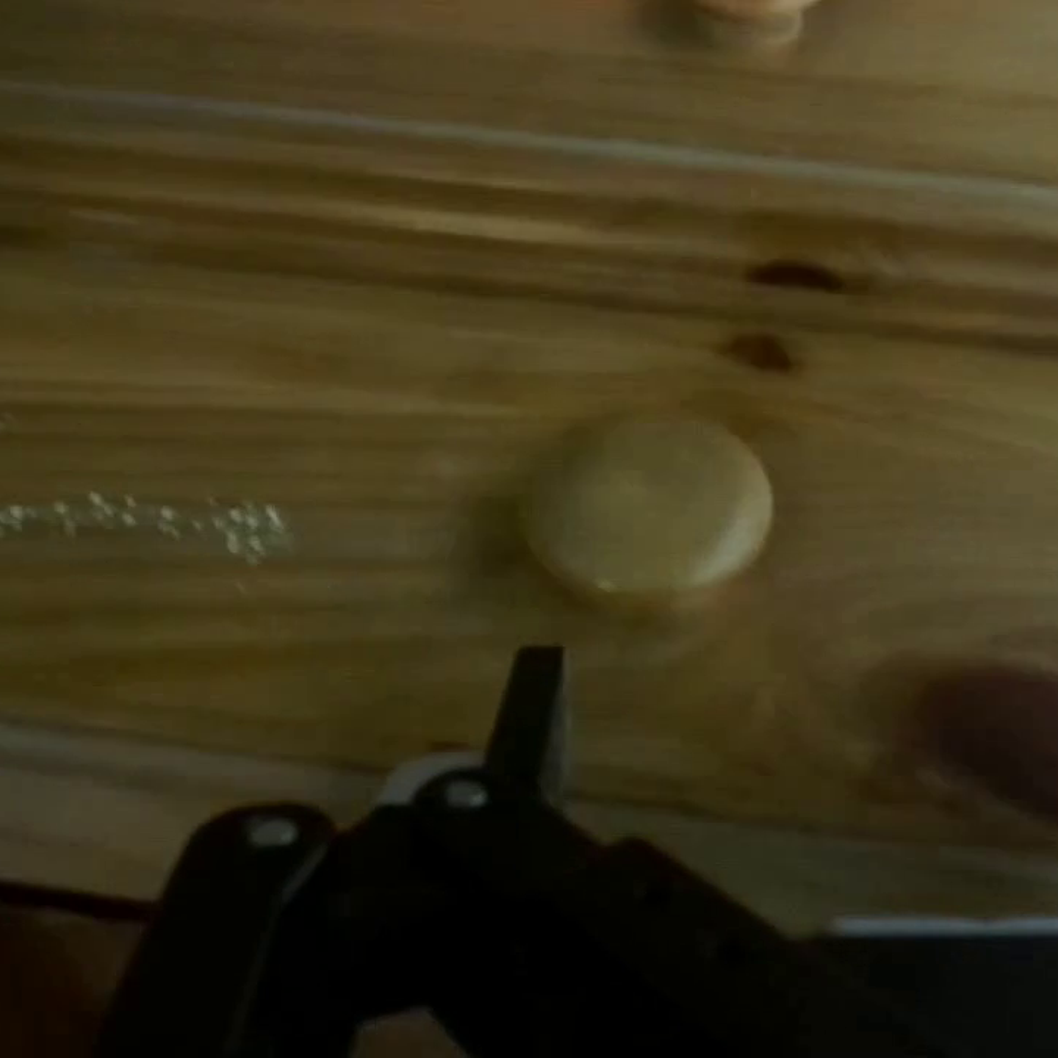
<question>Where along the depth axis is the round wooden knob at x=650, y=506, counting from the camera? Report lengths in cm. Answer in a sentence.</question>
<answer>The round wooden knob at x=650, y=506 has a depth from the camera of 19.1 centimetres.</answer>
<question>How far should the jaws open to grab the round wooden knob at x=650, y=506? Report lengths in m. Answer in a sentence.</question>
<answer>The estimated width of the round wooden knob at x=650, y=506 is 0.046 metres.</answer>
